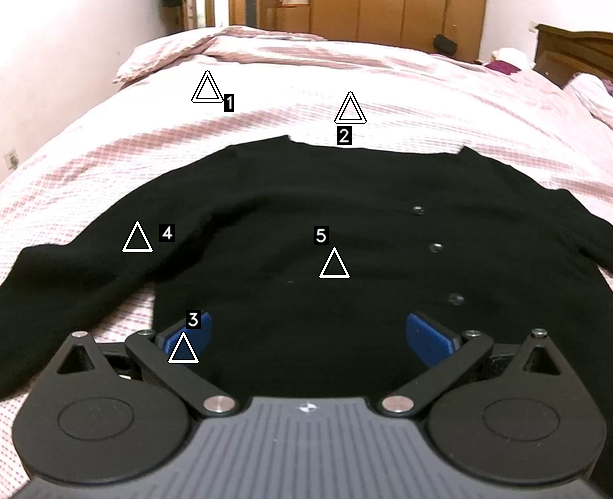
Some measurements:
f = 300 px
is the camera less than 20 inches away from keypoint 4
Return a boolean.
True
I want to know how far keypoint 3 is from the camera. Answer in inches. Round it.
Approximately 4 inches
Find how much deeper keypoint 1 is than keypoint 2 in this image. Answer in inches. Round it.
Approximately 5 inches
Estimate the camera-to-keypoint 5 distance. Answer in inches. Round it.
Approximately 9 inches
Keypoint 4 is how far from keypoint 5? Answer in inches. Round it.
Approximately 7 inches
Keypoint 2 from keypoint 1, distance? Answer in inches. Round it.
Approximately 14 inches
